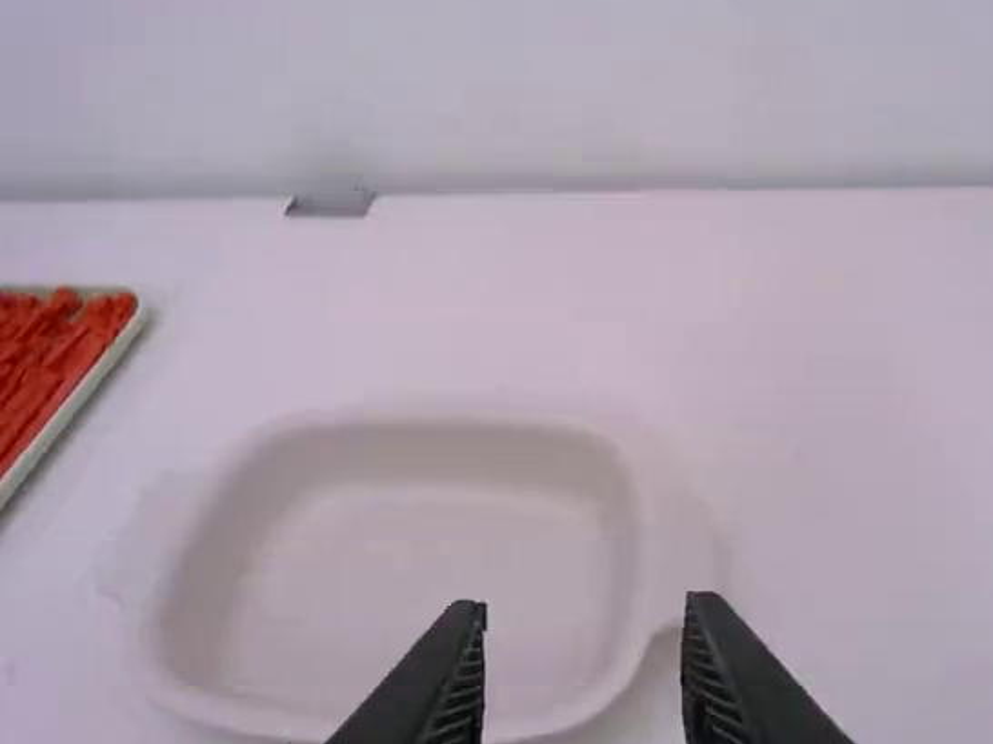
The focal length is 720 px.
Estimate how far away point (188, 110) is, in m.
0.537
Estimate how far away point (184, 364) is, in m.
0.420
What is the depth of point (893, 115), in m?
0.514
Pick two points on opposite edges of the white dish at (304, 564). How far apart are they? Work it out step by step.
True size ≈ 22.4 cm
Edges: (122, 574), (710, 574)
Size in pixels = 710 - 122 = 588 px
